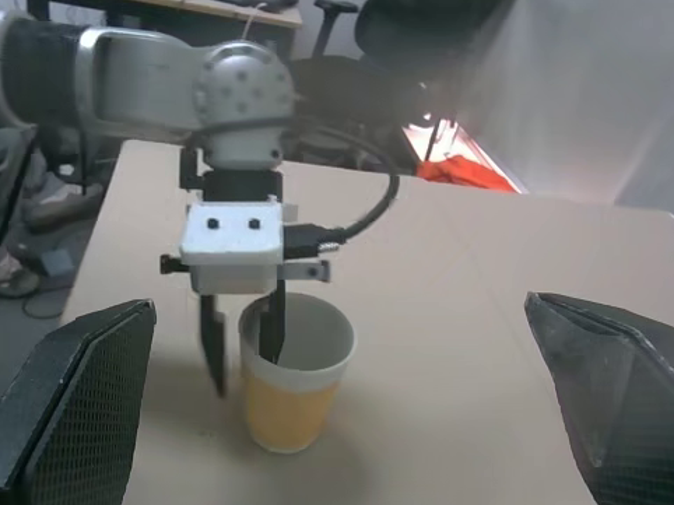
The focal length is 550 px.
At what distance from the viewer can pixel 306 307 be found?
36.5 centimetres

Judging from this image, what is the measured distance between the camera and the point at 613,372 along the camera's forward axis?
80mm

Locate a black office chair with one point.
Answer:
(439, 2)

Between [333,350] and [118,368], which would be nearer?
[118,368]

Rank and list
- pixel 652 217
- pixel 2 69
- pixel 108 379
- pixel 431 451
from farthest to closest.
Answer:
pixel 652 217
pixel 431 451
pixel 2 69
pixel 108 379

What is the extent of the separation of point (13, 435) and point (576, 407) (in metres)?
0.079

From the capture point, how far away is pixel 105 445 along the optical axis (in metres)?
0.073

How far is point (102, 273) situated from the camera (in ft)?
1.495

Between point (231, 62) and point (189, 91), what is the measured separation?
29mm

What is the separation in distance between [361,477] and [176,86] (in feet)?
0.878

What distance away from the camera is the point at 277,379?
1.045 ft

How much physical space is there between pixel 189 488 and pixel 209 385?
82 mm

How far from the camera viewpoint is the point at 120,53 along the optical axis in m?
0.294

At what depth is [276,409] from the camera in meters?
0.335

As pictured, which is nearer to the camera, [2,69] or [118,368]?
[118,368]

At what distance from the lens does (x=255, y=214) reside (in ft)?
0.955

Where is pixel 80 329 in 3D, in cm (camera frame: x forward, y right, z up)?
(7.8, -3.8, -1.1)

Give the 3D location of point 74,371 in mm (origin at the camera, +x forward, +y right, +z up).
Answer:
(69, -34, -15)
